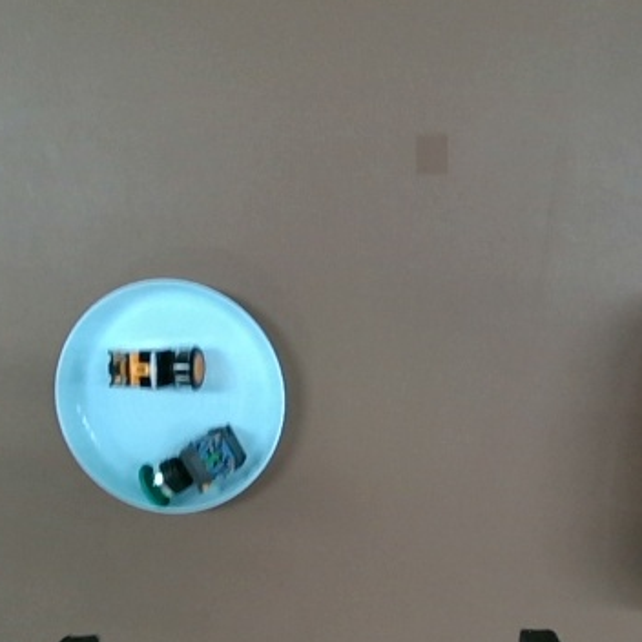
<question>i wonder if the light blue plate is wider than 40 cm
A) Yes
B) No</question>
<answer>B)</answer>
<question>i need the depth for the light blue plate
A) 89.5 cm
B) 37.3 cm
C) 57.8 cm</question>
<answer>C)</answer>
